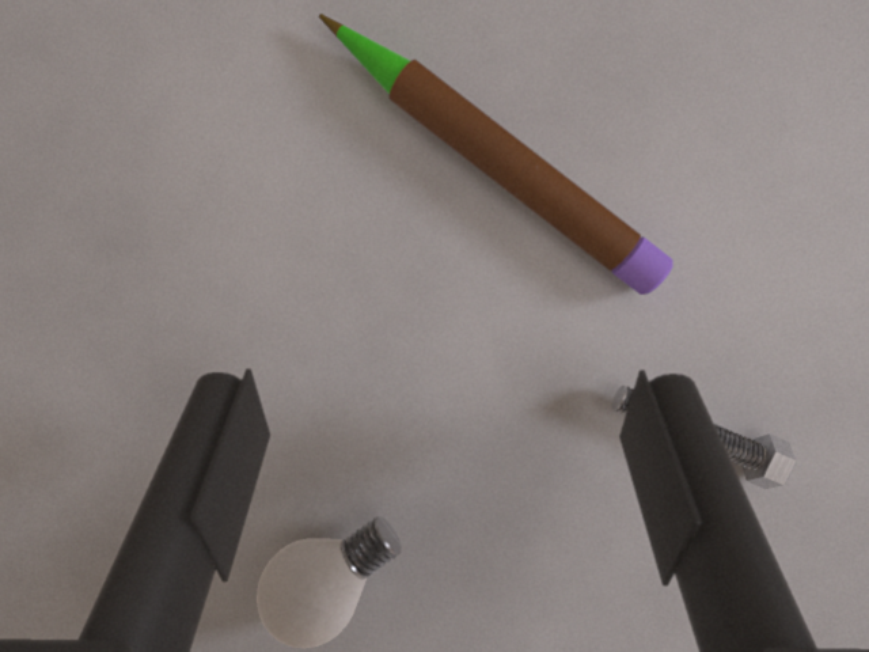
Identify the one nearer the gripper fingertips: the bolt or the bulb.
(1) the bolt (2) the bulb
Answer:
(2)
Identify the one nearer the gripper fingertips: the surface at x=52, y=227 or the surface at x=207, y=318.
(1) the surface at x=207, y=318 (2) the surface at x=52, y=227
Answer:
(1)
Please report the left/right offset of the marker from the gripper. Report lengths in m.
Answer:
0.017 meters to the right
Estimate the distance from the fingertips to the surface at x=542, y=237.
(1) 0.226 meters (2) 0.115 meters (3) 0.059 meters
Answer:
(3)
